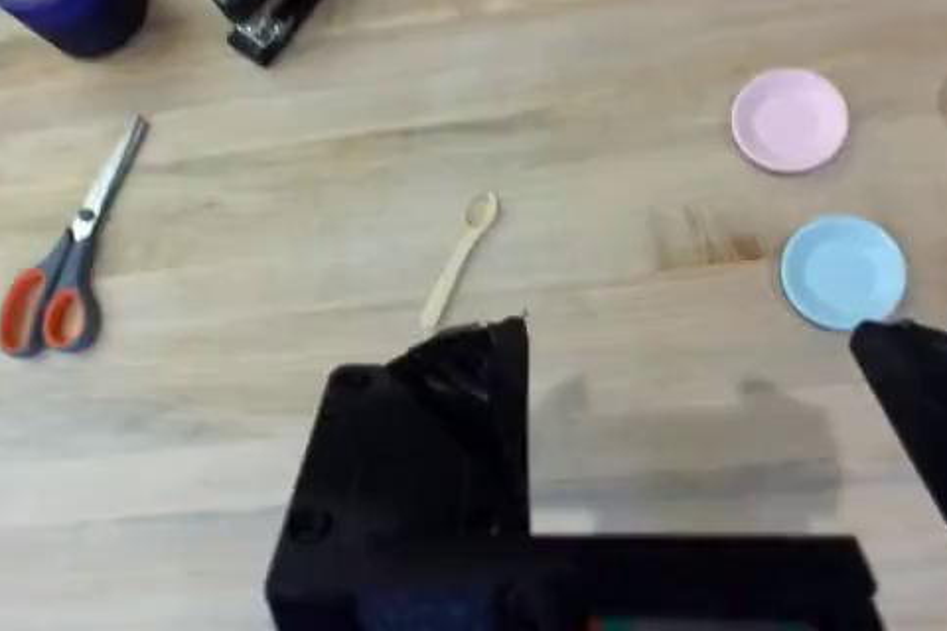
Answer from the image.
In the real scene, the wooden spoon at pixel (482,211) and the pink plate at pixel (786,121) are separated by 228 millimeters, point to point.
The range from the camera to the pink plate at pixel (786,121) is 513 millimeters.
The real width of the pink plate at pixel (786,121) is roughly 78 millimeters.
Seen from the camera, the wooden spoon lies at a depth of 532 millimeters.
